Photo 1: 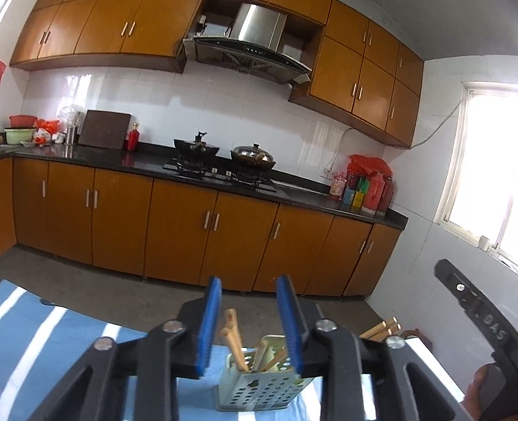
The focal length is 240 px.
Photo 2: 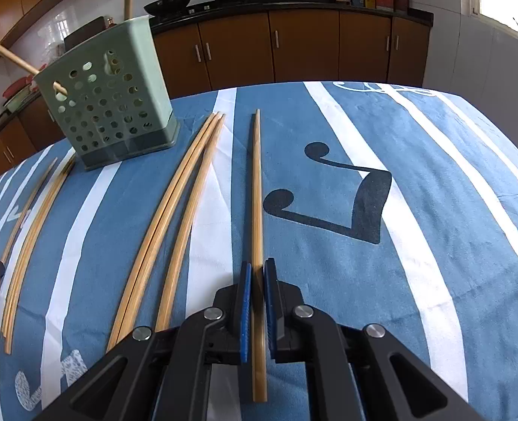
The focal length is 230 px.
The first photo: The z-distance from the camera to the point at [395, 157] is 2.02 m.
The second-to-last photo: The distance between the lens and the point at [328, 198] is 1.99 m.
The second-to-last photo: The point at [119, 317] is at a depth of 1.07 m.
